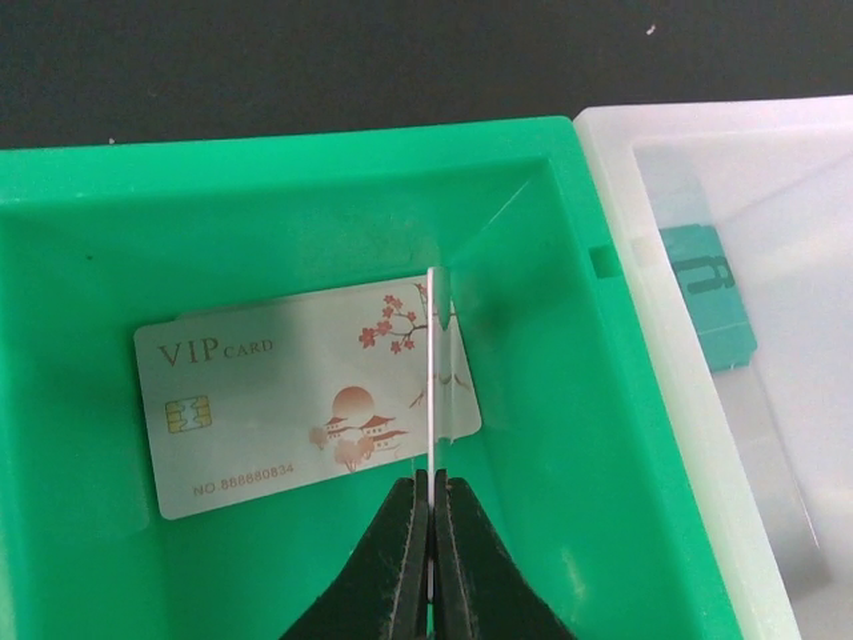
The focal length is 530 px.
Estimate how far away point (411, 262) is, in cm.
16.0
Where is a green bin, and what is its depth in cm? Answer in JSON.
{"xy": [123, 239], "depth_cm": 9.9}
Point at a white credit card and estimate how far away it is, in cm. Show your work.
Position in the image: (285, 394)
Opposite edges: (147, 422), (427, 373)
Span in the image = sqrt((427 - 147)^2 + (422 - 373)^2) = 284 px
Physical span: about 8.2 cm
Distance from the camera = focal length * physical span / span in the image = 530 * 8.2 / 284 = 15.3 cm
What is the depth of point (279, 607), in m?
0.14
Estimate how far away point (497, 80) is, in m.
0.21
